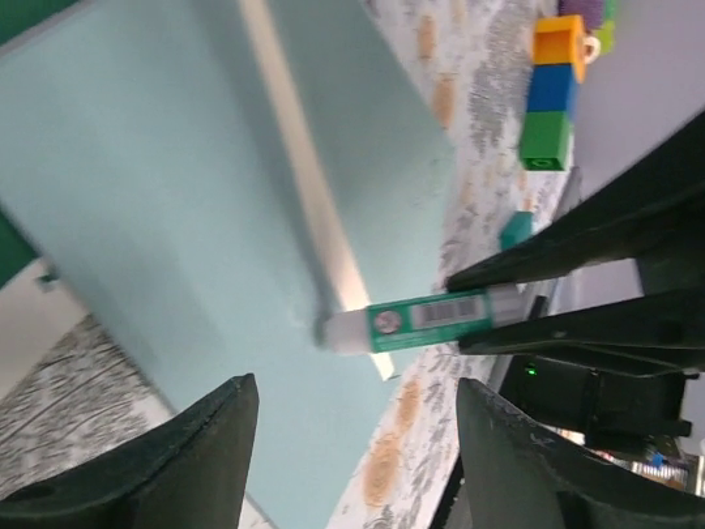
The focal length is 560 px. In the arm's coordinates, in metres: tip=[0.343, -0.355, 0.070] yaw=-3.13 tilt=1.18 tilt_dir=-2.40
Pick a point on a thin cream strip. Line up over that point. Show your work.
Thin cream strip: at (316, 195)
Going straight down, the gripper lands at: (201, 360)
Error right in the picture ≈ 0.061 m
Error up in the picture ≈ 0.051 m
Picture right, in the arm's axes = (cos(yaw), sin(yaw)) = (cos(-3.13), sin(-3.13)) = (-1.000, -0.012)
Picture up, in the arm's axes = (-sin(yaw), cos(yaw)) = (0.012, -1.000)
Move = error right * picture right + error up * picture up = 0.061 * (-1.000, -0.012) + 0.051 * (0.012, -1.000) = (-0.060, -0.052) m
New position = tip + move = (0.343, -0.355) + (-0.060, -0.052) = (0.283, -0.407) m
Distance to move = sqrt((-0.060)^2 + (-0.052)^2) = 0.079 m
Lined up to begin with (within 0.02 m)? 0.079 >= 0.02, so no
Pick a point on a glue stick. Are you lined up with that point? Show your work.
Glue stick: at (423, 320)
Going straight down, the gripper lands at: (201, 360)
Error right in the picture ≈ 0.071 m
Error up in the picture ≈ 0.004 m
Picture right, in the arm's axes = (cos(yaw), sin(yaw)) = (cos(-3.13), sin(-3.13)) = (-1.000, -0.012)
Picture up, in the arm's axes = (-sin(yaw), cos(yaw)) = (0.012, -1.000)
Move = error right * picture right + error up * picture up = 0.071 * (-1.000, -0.012) + 0.004 * (0.012, -1.000) = (-0.071, -0.005) m
New position = tip + move = (0.343, -0.355) + (-0.071, -0.005) = (0.272, -0.360) m
Distance to move = sqrt((-0.071)^2 + (-0.005)^2) = 0.071 m
Lined up (within 0.02 m)? 0.071 >= 0.02, so no
